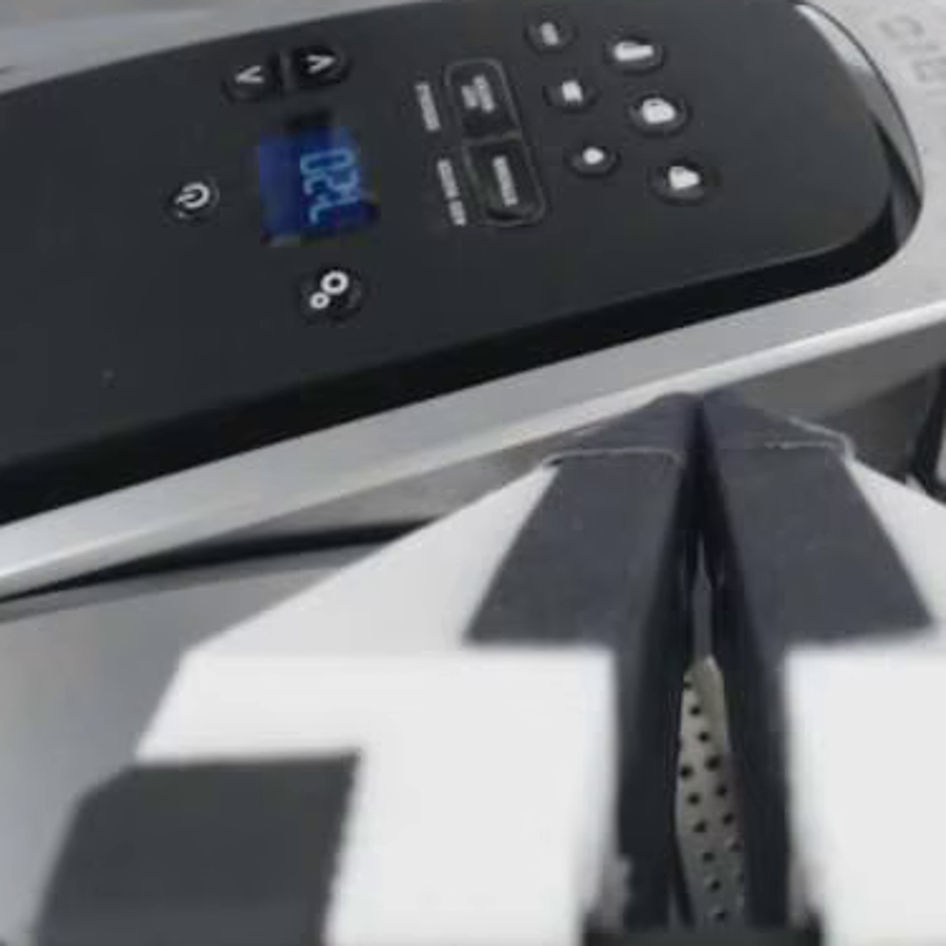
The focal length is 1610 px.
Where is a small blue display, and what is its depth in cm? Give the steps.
Location: (314, 177)
Opposite edges: (259, 191), (364, 172)
Apparent size = √((364 - 259)² + (191 - 172)²) = 107 px
Real size ≈ 1.7 cm
Depth = focal length · real size / apparent size = 1610 · 1.7 / 107 = 25.6 cm
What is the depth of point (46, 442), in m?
0.238
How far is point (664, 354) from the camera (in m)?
0.249
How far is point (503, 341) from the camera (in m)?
0.247
